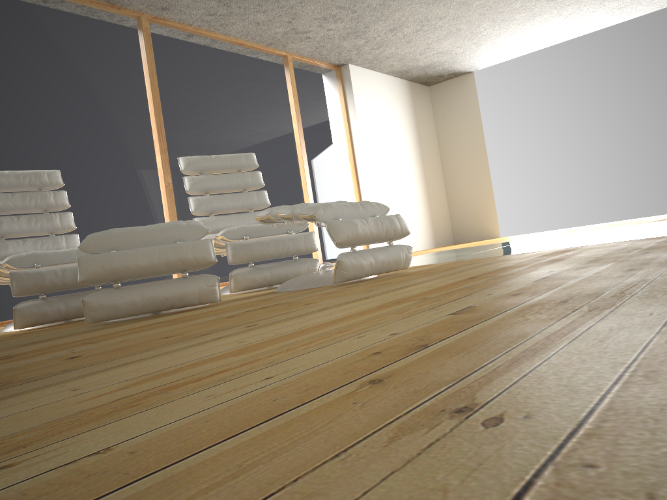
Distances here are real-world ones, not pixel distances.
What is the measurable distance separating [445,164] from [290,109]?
3240 mm

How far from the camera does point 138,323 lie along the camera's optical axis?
221 centimetres

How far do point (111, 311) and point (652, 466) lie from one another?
234 cm

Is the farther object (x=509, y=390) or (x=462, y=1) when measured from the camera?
(x=462, y=1)

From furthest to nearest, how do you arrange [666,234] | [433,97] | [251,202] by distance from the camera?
[433,97]
[251,202]
[666,234]

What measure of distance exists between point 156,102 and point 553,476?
16.6ft

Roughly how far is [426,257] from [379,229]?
200 cm

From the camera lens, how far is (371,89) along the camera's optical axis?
7.53 meters

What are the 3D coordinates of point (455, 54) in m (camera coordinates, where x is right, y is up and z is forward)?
(1.58, 2.31, 7.47)

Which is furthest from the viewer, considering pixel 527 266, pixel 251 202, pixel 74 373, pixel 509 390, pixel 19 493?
pixel 251 202

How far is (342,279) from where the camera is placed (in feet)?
8.54

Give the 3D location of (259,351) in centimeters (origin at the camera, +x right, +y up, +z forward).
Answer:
(-13, -21, 103)

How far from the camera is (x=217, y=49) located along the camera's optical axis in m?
5.66

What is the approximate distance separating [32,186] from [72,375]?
2987 millimetres

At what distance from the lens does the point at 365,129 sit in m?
7.28

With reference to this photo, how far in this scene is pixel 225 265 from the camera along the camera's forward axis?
5.34m

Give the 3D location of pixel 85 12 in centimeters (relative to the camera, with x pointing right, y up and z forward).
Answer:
(-197, 175, 458)

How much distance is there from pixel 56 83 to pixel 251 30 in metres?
2.09

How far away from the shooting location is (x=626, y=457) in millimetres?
362

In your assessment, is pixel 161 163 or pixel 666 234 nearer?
pixel 666 234

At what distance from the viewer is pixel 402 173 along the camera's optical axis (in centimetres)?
784

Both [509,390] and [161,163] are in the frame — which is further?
[161,163]

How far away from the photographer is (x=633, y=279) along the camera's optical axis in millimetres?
1241
